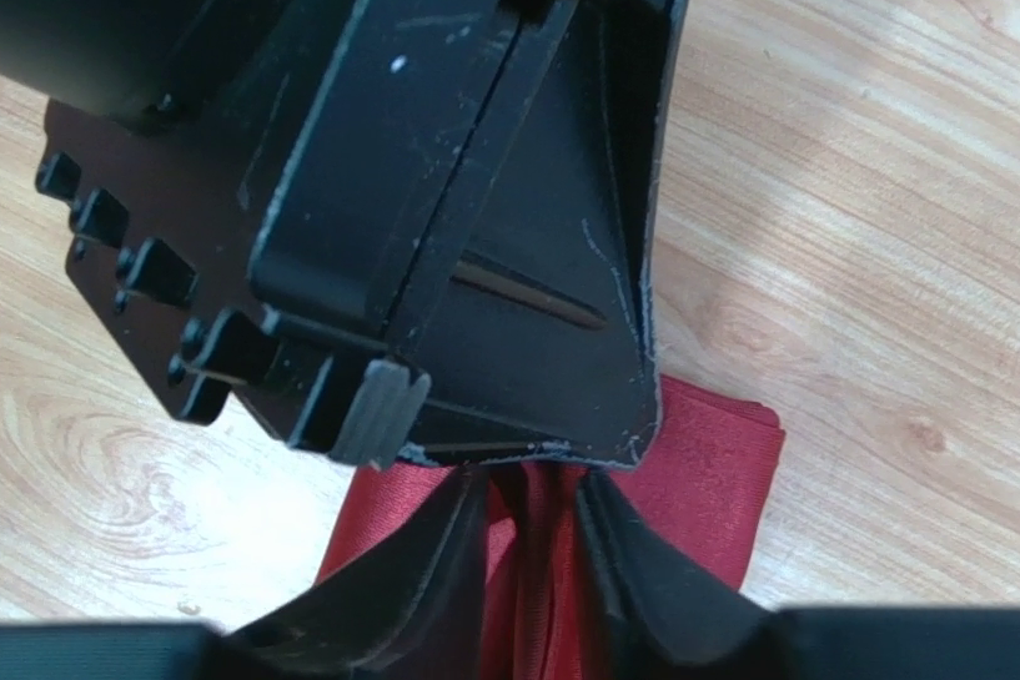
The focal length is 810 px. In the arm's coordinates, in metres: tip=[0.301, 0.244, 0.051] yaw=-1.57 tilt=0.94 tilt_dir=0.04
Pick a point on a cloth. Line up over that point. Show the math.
Cloth: pixel (698, 483)
Where the gripper would land: (537, 478)
Offset right in the image ≈ 0.036 m
Offset up in the image ≈ -0.001 m
Image right, in the arm's axes = (cos(yaw), sin(yaw)) = (cos(-1.57), sin(-1.57)) = (0.001, -1.000)
Image up, in the arm's axes = (-sin(yaw), cos(yaw)) = (1.000, 0.001)
Move = offset right × image right + offset up × image up = 0.036 × (0.001, -1.000) + (-0.001) × (1.000, 0.001) = (-0.001, -0.036) m
New position = tip + move = (0.301, 0.244) + (-0.001, -0.036) = (0.300, 0.208) m
Length of the move = √((-0.001)² + (-0.036)²) = 0.036 m
Lined up before moving (within 0.02 m)? 0.036 ≥ 0.02, so no
